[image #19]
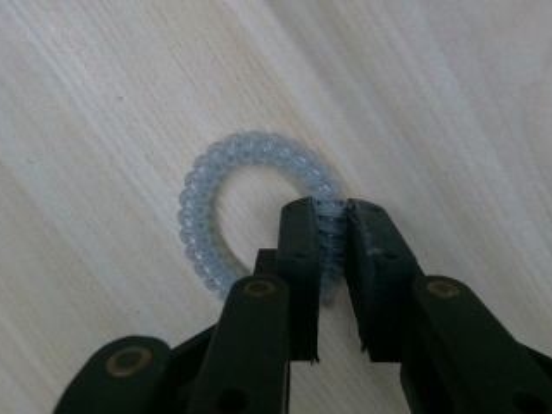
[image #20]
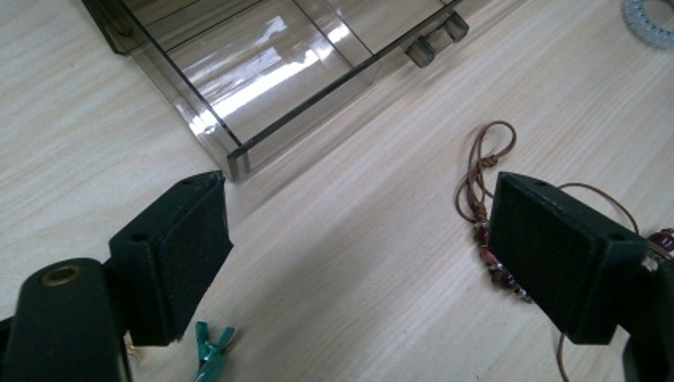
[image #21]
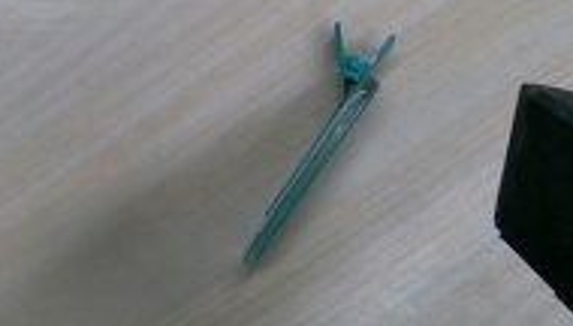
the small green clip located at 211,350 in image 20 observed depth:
4.6 in
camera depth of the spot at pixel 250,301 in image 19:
2.7 in
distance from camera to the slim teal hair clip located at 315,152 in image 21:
5.4 in
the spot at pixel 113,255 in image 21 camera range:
5.3 in
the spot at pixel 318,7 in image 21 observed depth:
5.7 in
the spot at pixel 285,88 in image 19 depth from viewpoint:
4.2 in
